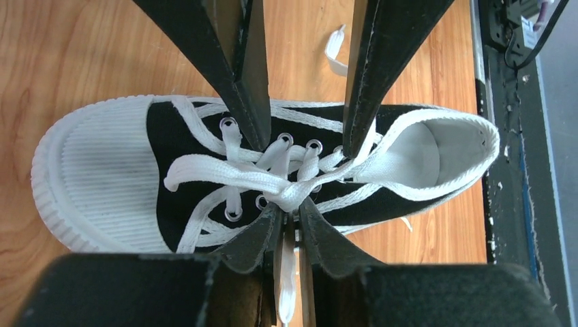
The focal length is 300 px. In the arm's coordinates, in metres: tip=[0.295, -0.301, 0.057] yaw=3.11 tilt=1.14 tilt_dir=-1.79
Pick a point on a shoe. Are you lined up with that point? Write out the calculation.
Shoe: pixel (147, 187)
Spot straight below the gripper: (291, 200)
Error right in the image ≈ -0.067 m
Error up in the image ≈ 0.003 m
Image right, in the arm's axes = (cos(yaw), sin(yaw)) = (cos(3.11), sin(3.11)) = (-1.000, 0.032)
Image up, in the arm's axes = (-sin(yaw), cos(yaw)) = (-0.032, -1.000)
Move = error right · image right + error up · image up = -0.067 · (-1.000, 0.032) + 0.003 · (-0.032, -1.000) = (0.067, -0.005) m
New position = tip + move = (0.295, -0.301) + (0.067, -0.005) = (0.362, -0.306) m
Length of the move = √(0.067² + (-0.005)²) = 0.067 m
Lined up (within 0.02 m)? 0.067 ≥ 0.02, so no
